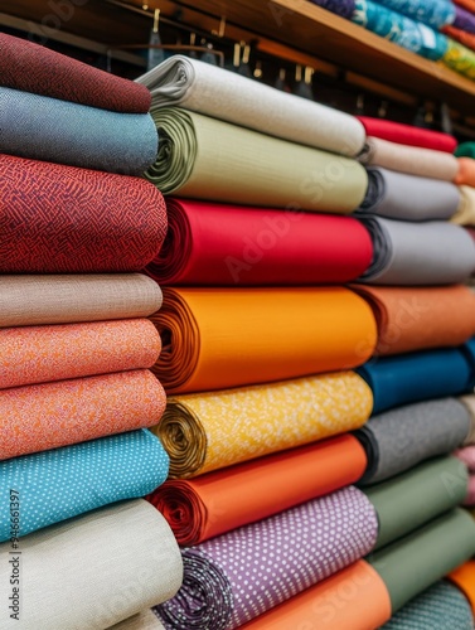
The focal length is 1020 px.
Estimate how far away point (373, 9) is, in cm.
237.8
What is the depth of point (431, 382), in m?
2.573
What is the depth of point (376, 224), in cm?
240.9
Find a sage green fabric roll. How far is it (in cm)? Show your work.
Position in the image: (248, 165)
Opposite edges: (160, 148), (364, 190)
Size in the image = √((364 − 160)² + (190 − 148)²) = 208 px
True size ≈ 41.1 cm
Distance = focal length × true size ÷ size in the image = 1020 × 41.1 ÷ 208 = 201.5 cm
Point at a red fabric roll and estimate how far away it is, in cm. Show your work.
Position in the image: (257, 247)
Opposite edges: (164, 245), (371, 250)
Size in the image = √((371 − 164)² + (250 − 245)²) = 207 px
True size ≈ 41.5 cm
Distance = focal length × true size ÷ size in the image = 1020 × 41.5 ÷ 207 = 204.5 cm
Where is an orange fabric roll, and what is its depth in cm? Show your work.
Position in the image: (260, 335)
Opposite edges: (164, 343), (376, 328)
Size in the image = √((376 − 164)² + (343 − 328)²) = 213 px
True size ≈ 42.8 cm
Distance = focal length × true size ÷ size in the image = 1020 × 42.8 ÷ 213 = 205.0 cm
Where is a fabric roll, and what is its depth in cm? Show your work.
Position in the image: (252, 106)
Opposite edges: (146, 73), (363, 139)
Size in the image = √((363 − 146)² + (139 − 73)²) = 227 px
True size ≈ 44.6 cm
Distance = focal length × true size ÷ size in the image = 1020 × 44.6 ÷ 227 = 200.4 cm
